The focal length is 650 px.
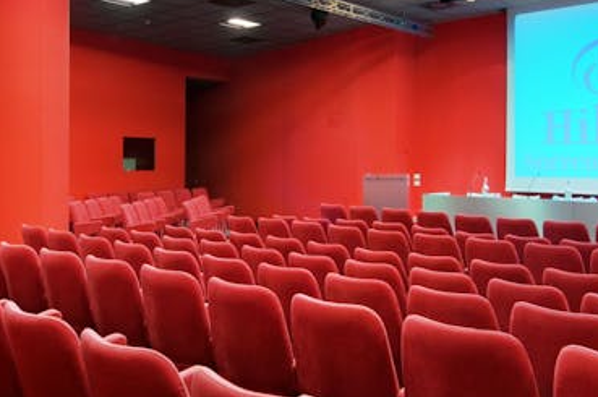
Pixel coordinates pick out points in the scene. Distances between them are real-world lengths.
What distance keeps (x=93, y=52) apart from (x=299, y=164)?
5132mm

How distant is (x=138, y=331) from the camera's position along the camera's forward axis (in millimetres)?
3837

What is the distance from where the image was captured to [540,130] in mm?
11204

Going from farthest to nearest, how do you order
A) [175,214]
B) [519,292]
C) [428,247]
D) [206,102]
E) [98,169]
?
[206,102], [98,169], [175,214], [428,247], [519,292]

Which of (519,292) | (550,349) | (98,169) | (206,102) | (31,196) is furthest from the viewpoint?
(206,102)

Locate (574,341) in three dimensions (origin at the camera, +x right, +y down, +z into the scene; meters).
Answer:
(1.08, 0.56, 2.54)

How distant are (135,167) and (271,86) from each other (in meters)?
3.76

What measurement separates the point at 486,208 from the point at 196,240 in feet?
17.7

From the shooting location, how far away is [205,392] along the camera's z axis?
159 cm

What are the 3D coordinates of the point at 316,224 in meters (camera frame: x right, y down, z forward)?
(0.19, 0.27, 6.70)

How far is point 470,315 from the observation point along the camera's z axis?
2.85 meters

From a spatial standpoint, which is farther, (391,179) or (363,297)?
(391,179)

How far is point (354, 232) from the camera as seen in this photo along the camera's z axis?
632cm

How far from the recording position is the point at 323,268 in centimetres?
429

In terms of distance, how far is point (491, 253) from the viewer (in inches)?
200

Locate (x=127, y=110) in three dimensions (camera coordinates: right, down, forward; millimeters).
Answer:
(-3894, -1989, 14703)

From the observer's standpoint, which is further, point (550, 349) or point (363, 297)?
point (363, 297)

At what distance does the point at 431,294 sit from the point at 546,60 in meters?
9.37

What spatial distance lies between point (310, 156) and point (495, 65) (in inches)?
178

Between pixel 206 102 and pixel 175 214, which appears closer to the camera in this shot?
pixel 175 214

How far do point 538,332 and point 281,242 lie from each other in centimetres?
308

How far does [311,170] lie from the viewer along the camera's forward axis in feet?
47.6

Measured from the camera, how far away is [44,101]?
24.5 feet
